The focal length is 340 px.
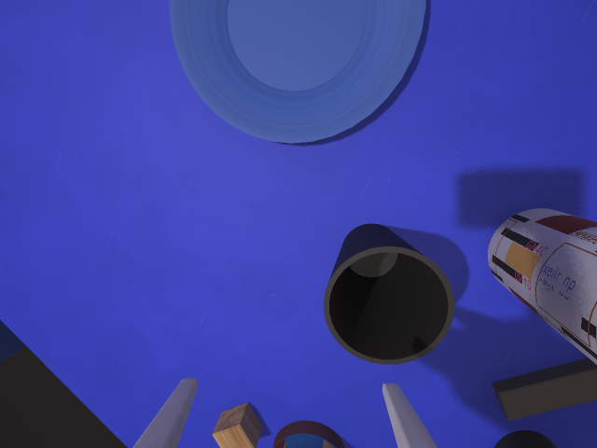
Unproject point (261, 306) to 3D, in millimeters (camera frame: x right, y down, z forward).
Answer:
(-32, 71, 294)

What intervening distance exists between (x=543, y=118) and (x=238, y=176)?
0.224 meters

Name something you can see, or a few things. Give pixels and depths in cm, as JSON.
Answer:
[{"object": "cup", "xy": [386, 298], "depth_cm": 23.9}, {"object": "plate", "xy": [295, 60], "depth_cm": 24.4}, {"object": "can", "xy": [551, 271], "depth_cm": 18.2}, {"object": "block", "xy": [548, 389], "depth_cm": 26.4}, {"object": "cube", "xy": [238, 427], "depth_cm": 28.9}]

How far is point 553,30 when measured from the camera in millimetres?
225

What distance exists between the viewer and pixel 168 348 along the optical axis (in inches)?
12.37

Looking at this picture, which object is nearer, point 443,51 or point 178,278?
point 443,51

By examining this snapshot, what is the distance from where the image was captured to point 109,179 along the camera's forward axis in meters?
0.285

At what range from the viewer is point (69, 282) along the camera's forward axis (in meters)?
0.311

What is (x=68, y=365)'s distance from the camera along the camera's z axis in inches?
13.07

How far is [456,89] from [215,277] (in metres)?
0.236

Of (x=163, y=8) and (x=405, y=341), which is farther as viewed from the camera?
(x=163, y=8)

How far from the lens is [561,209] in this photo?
0.813ft

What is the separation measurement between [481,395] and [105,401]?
35.0 cm

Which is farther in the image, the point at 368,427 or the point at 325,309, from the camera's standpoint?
the point at 368,427

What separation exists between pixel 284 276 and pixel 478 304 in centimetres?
15.7

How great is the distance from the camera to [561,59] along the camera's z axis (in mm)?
228

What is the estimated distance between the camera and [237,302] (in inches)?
11.64

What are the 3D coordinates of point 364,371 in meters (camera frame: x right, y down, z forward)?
(0.057, 0.127, 0.295)
